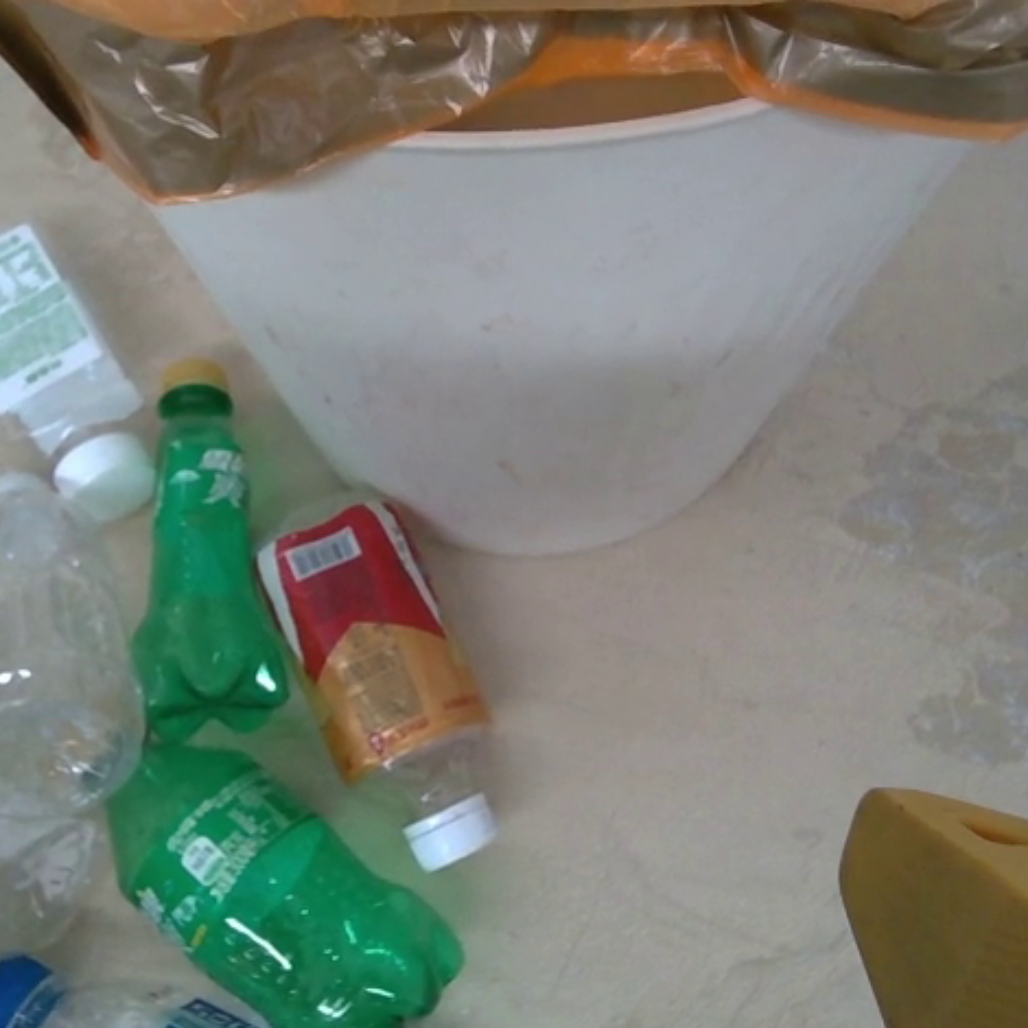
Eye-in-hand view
Question: Which half, top or bottom, does the yellowish cap at pixel (197, 370) occupy after the frame is given a three-quarter turn anticlockwise?
Answer: top

Question: Which way does the yellowish cap at pixel (197, 370) slide in the picture if it's pulled toward the white cap at pixel (453, 832), left or right?
Answer: right

